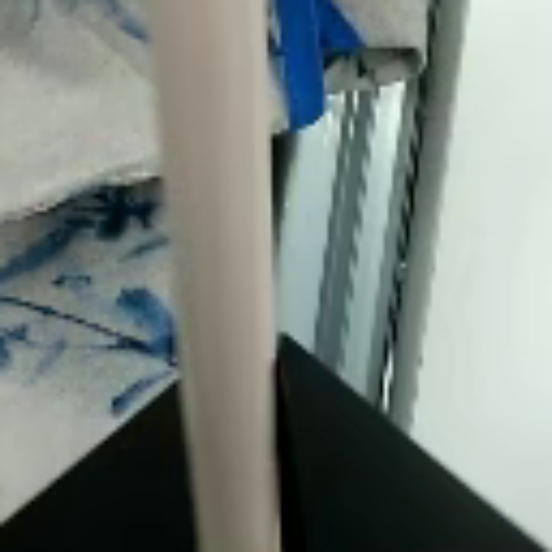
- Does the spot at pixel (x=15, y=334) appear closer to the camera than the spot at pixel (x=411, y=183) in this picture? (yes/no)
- yes
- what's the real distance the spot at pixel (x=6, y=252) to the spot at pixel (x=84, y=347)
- 1.2 inches
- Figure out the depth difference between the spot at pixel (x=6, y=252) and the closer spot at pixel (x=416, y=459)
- 6.6 inches
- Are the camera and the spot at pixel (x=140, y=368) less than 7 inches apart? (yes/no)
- no
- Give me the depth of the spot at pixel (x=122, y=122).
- 8.7 inches
